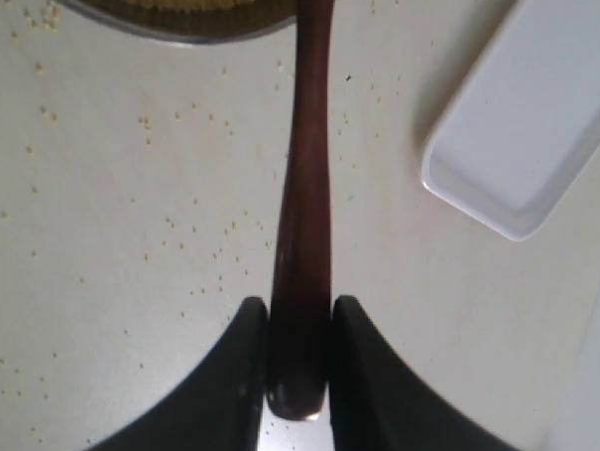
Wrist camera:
(1) Depth to the surface at (467, 85), please. [centimetres] Just the number.
Solution: 28.9
(2) Is the surface at (173, 78) nearer to the point the photo was taken from than the surface at (434, 10)? (yes/no)
Solution: Yes
(3) Would you say the surface at (470, 104) or the surface at (546, 167) is farther from the camera?
Solution: surface at (546, 167)
